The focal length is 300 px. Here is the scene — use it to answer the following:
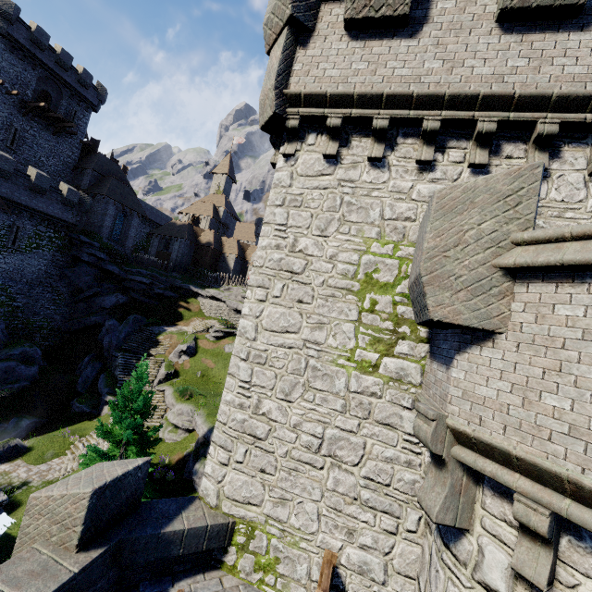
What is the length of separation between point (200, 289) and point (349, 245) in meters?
37.9

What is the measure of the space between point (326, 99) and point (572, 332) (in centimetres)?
629

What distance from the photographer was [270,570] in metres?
5.88

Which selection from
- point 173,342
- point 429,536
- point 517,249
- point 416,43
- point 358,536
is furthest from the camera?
point 173,342

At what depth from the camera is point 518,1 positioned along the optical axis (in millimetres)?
5488

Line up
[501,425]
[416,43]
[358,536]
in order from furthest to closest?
[416,43] → [358,536] → [501,425]

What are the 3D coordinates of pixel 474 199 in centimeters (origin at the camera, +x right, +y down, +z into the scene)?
(235, -128, 391)

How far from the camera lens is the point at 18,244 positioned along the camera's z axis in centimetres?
2825

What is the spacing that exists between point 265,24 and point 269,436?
9924 mm

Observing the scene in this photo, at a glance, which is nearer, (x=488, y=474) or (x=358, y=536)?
(x=488, y=474)

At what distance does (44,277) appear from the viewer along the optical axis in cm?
3094

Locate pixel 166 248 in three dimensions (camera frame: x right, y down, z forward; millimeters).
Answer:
(-22159, -8122, 50469)

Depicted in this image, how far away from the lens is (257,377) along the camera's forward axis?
647 cm

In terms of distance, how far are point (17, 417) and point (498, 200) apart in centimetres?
3351

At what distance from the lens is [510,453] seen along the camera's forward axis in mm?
3318

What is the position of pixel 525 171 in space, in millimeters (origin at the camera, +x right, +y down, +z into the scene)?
(2956, -1600, 3807)

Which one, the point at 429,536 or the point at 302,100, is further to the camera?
the point at 302,100

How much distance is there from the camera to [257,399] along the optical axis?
6410 millimetres

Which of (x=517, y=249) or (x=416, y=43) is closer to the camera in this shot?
(x=517, y=249)

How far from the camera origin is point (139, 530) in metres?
5.38

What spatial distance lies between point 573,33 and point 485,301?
5.89m

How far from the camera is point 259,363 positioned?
21.3 ft

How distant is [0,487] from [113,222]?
29392 mm
